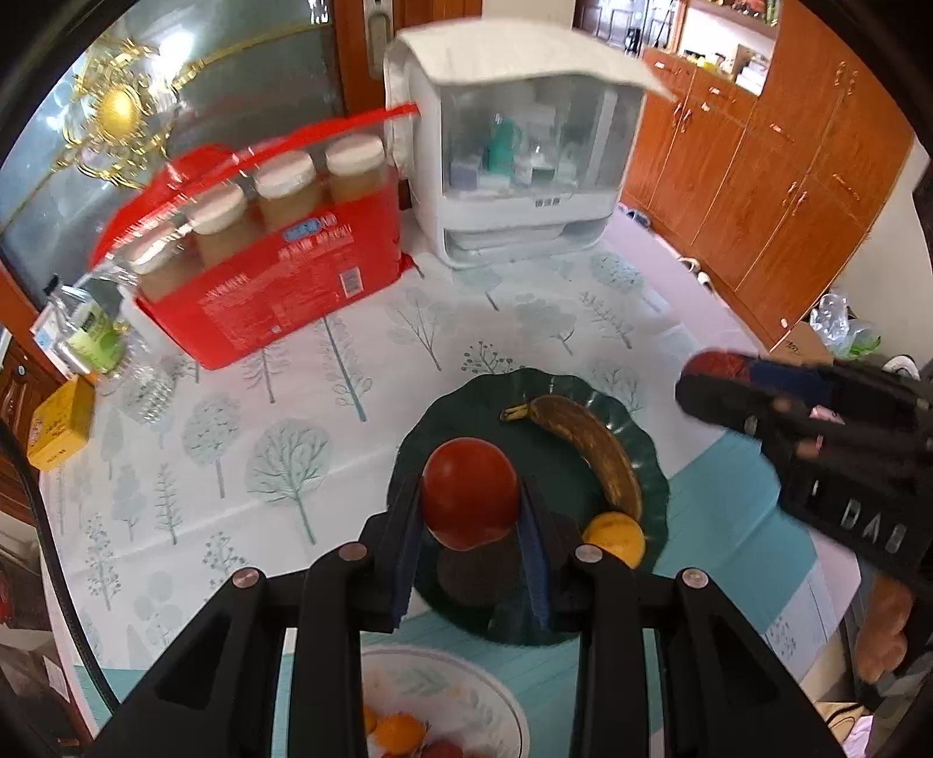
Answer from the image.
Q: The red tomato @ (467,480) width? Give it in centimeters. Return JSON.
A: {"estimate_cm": 3.0}
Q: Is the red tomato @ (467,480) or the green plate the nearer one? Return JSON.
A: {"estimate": "red tomato"}
